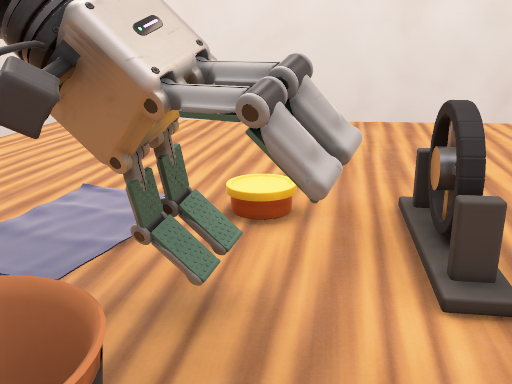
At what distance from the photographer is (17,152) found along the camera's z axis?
2.652 ft

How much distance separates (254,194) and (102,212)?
0.166 metres

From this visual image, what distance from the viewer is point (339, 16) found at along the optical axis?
5.685ft

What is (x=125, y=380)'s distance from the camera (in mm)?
252

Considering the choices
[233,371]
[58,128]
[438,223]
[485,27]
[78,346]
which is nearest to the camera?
[78,346]

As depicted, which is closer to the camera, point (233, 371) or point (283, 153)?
point (283, 153)

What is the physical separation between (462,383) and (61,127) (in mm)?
1002

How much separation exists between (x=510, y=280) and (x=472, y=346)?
101 millimetres

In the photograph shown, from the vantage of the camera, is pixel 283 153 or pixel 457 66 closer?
pixel 283 153

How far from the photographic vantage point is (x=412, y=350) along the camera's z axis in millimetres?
274

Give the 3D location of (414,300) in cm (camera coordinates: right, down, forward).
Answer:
(10.8, 7.4, 32.7)

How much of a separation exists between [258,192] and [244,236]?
0.167 ft

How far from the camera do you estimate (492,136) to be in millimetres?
895

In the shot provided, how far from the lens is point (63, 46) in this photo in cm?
23.2

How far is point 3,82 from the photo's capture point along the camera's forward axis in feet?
0.621

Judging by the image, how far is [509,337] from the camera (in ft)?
0.934

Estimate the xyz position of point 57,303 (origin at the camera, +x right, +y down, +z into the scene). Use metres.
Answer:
(-0.060, 0.034, 0.145)

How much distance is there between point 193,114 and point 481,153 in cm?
21.9

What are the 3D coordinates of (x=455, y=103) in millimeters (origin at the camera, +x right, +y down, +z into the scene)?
(152, -68, 365)

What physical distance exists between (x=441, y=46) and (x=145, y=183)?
1679 mm

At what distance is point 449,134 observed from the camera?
0.385 meters

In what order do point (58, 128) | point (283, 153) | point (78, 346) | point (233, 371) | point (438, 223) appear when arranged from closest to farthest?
point (78, 346), point (283, 153), point (233, 371), point (438, 223), point (58, 128)
